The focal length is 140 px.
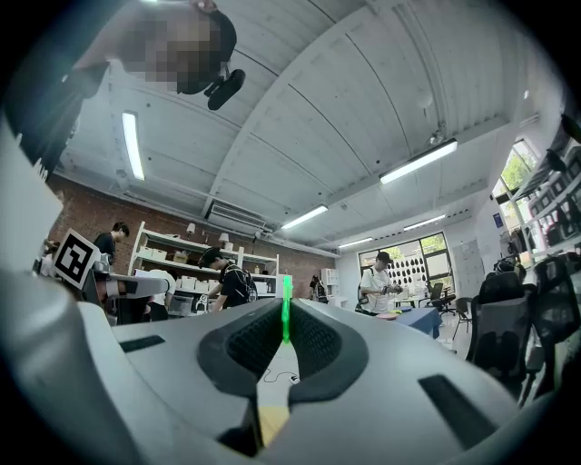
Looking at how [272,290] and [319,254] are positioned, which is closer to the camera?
[272,290]

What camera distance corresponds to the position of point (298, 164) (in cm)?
200.0

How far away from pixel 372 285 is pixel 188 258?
3526 mm

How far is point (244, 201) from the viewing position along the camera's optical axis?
9.657ft

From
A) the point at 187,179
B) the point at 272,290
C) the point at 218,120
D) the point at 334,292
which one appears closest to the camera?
the point at 218,120

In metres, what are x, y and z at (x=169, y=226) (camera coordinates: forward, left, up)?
(2.654, 2.847, 0.082)

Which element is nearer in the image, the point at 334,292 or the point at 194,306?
the point at 194,306

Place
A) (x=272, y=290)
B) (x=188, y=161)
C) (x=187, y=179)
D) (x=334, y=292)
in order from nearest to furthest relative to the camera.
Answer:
(x=188, y=161), (x=187, y=179), (x=272, y=290), (x=334, y=292)

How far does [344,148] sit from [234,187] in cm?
203.9

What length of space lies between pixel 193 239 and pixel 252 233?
1.580 meters

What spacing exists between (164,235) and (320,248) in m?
5.130

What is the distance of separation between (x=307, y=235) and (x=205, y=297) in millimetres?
3800

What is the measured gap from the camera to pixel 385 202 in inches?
108.41

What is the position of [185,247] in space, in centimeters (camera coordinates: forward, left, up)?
(251.4, 220.7, -37.2)

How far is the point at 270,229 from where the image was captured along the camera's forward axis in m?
4.114

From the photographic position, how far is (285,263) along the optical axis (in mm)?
4504

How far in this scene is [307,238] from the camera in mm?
5060

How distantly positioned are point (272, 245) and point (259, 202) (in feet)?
5.971

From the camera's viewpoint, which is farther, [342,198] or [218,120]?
[342,198]

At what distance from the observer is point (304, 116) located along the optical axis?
1.308 metres

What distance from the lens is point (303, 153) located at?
5.897 ft

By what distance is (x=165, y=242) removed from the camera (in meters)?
2.324

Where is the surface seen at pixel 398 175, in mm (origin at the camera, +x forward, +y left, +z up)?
(1535, -1529, 757)
